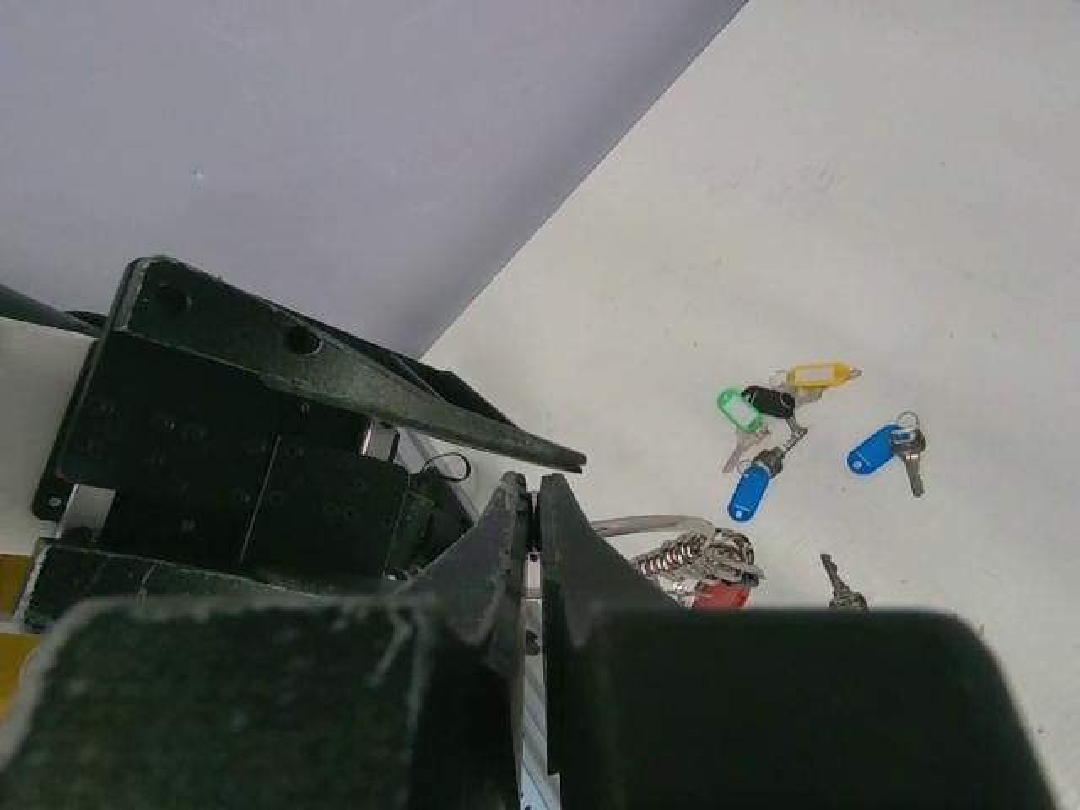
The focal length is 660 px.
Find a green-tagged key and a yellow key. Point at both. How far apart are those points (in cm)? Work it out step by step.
Green-tagged key: at (733, 404), depth: about 57.2 cm
Yellow key: at (819, 375), depth: about 54.2 cm
Gap in the image plane: about 6.7 cm
Depth gap = 57.2 - 54.2 = 3.0 cm
Total distance = sqrt(gap in the image plane^2 + depth gap^2) = sqrt(6.7^2 + 3.0^2) = 7.3 cm
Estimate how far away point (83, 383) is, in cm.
17.1
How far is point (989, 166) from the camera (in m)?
0.538
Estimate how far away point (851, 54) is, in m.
0.666
